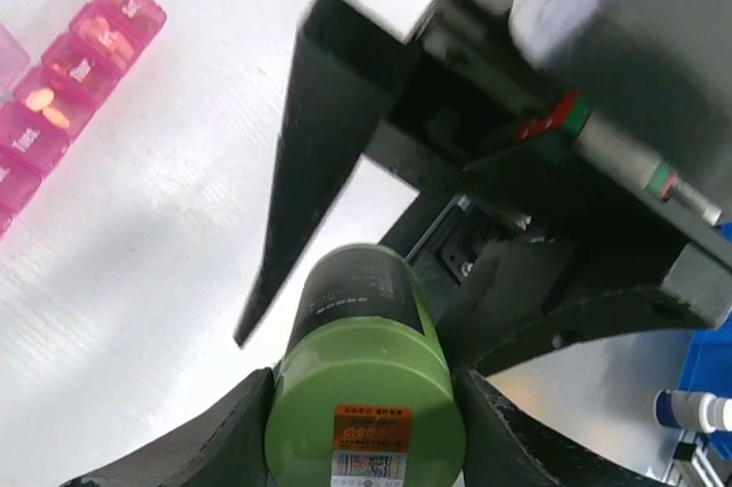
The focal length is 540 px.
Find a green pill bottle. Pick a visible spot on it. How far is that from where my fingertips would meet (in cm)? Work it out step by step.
Where the fingertips would meet: pixel (367, 380), depth ~ 14.9 cm
Green pill bottle: pixel (365, 429), depth ~ 13.1 cm
Ahead = object depth - fingertip depth = 13.1 - 14.9 = -1.8 cm
Right of the fingertips ~ 0.0 cm
Down from the fingertips ~ 1.0 cm
Distance = sqrt(ahead**2 + right**2 + down**2) = sqrt((-1.8)**2 + 0.0**2 + 1.0**2) = 2.1 cm
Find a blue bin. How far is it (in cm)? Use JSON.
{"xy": [717, 361], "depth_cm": 73.7}
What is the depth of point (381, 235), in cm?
48.7
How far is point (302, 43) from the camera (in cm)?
10.3
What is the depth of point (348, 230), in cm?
46.8
